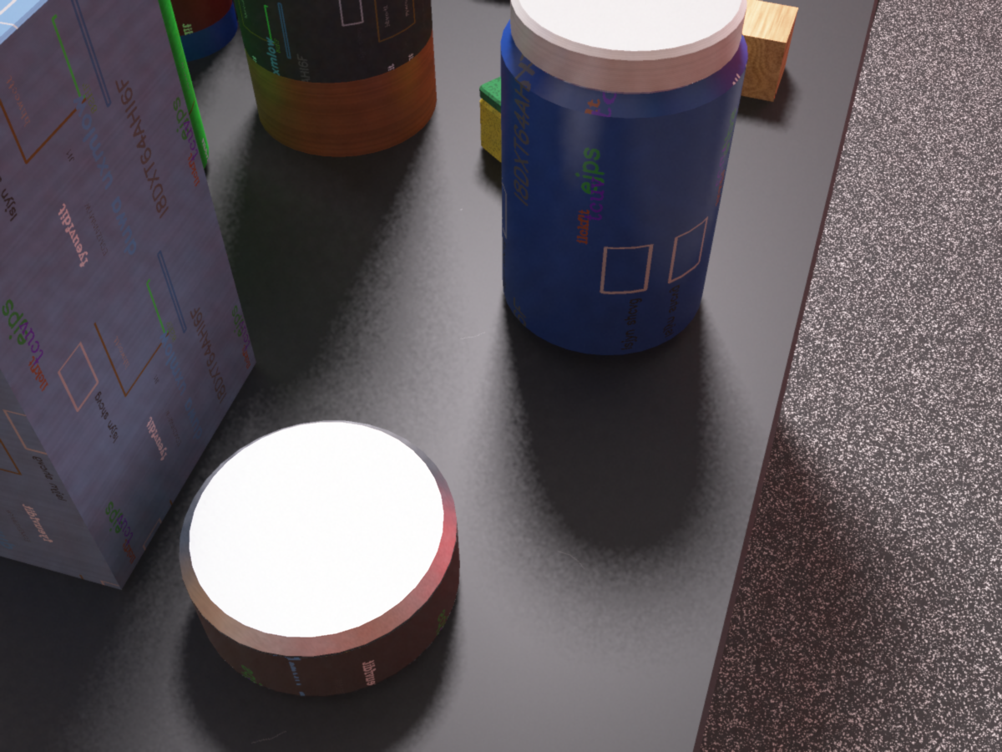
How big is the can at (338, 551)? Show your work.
Actual size: about 8.2 cm
Edge pixels: (195, 609), (454, 506)
Apparent size = sqrt((454 - 195)^2 + (609 - 506)^2) = 279 px
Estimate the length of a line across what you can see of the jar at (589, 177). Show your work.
Actual size: about 7.7 cm
Edge pixels: (502, 177), (724, 177)
Apparent size = 724 - 502 = 222 px
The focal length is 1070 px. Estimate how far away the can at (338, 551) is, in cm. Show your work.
Distance from the camera = focal length * actual size / apparent size = 1070 * 8.2 / 279 = 31.4 cm
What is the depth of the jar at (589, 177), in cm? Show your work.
Distance from the camera = focal length * actual size / apparent size = 1070 * 7.7 / 222 = 37.1 cm
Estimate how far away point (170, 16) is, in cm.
43.6
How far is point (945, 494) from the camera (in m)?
1.378
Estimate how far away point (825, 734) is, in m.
1.172
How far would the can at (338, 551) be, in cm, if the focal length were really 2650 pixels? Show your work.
Distance from the camera = focal length * actual size / apparent size = 2650 * 8.2 / 279 = 77.9 cm
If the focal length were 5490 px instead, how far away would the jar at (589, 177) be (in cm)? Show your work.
Distance from the camera = focal length * actual size / apparent size = 5490 * 7.7 / 222 = 190.4 cm
